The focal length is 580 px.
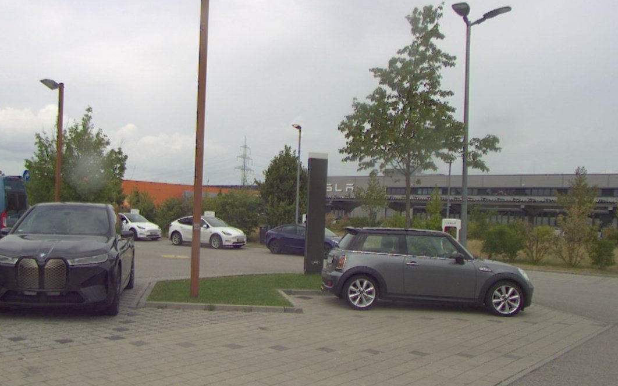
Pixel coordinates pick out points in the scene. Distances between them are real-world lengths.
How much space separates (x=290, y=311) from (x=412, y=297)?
2.34 m

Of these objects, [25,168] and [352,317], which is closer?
[352,317]

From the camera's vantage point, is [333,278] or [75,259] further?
[333,278]

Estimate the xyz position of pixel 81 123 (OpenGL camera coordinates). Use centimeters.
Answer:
(-852, 255, -2078)

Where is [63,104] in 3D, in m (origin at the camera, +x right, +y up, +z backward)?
(-8.86, 3.16, -20.00)

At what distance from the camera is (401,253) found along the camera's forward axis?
10.5 meters

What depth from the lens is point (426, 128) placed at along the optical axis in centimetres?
1449

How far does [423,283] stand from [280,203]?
2341 cm

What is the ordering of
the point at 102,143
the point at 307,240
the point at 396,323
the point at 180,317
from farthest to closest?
the point at 102,143, the point at 307,240, the point at 396,323, the point at 180,317

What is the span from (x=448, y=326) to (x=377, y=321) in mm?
990

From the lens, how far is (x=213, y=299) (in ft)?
31.3

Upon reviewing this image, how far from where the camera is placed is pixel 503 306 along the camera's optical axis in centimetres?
1055

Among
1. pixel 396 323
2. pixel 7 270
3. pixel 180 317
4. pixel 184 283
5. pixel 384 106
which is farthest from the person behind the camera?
pixel 384 106

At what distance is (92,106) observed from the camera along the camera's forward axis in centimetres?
2113

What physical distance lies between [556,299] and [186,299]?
7.85 m

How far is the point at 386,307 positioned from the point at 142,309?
14.2 feet

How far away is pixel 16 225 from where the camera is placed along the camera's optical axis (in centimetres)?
858

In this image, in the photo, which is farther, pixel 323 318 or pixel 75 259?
pixel 323 318

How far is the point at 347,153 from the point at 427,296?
4079mm

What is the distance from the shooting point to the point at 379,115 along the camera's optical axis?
13.9 metres

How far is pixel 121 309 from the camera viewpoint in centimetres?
853

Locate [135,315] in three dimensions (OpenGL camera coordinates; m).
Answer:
(-2.56, -1.75, -8.21)

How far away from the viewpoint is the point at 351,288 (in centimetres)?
1028
